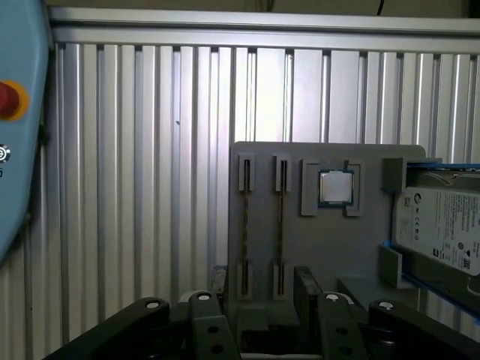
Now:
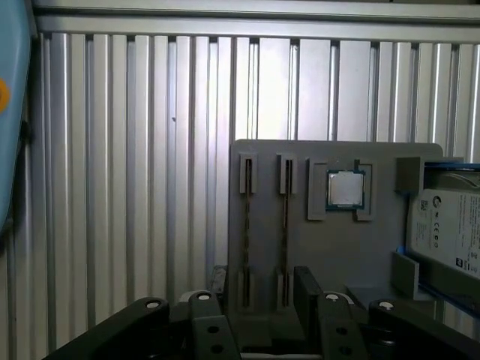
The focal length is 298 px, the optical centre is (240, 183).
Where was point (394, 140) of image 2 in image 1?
[381, 142]
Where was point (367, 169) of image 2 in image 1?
[356, 169]
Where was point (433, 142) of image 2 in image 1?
[417, 143]
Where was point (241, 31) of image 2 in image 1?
[240, 42]
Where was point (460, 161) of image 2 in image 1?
[439, 162]
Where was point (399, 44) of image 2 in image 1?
[385, 54]
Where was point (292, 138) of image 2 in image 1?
[287, 140]
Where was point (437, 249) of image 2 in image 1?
[417, 241]
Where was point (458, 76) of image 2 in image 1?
[440, 83]
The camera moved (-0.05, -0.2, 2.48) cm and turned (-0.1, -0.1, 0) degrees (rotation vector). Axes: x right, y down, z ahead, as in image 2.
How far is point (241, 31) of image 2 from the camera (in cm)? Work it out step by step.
Match in image 1: (240, 42)
Lens distortion: small
With the camera's turn undone = (240, 42) rotated by (0.1, 0.1, 0) degrees = (241, 41)
Disparity in y = 41 - 31 = 10 px
Pixels from centre = 41 - 183 = -142 px
Depth = (focal length * move down - pixels from centre * move ahead) / disparity = (298 * (-0.2) - (-142) * 2.48) / 10 = (-59.6 - (-352.16)) / 10 = 292.56 / 10 = 29.3 cm
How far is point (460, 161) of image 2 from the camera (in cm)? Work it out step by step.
Match in image 1: (439, 162)
Lens distortion: small
With the camera's turn undone = (439, 162) rotated by (0.1, 0.1, 0) degrees = (440, 161)
Disparity in x = 440 - 460 = -20 px
Pixels from centre = 440 - 240 = 200 px
Depth = (focal length * move right - pixels from centre * move ahead) / disparity = (298 * (-0.05) - 200 * 2.48) / (-20) = (-14.9 - 496) / (-20) = -510.9 / (-20) = 25.5 cm
